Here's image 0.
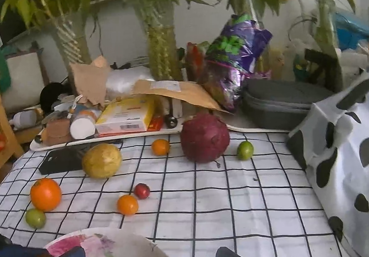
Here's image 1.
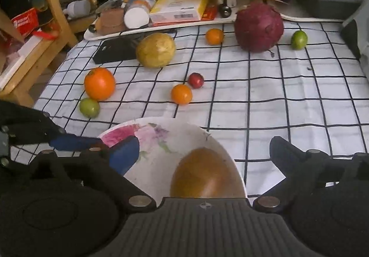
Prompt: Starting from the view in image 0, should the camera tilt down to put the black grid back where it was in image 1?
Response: yes

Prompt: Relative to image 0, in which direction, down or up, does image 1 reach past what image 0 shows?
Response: down

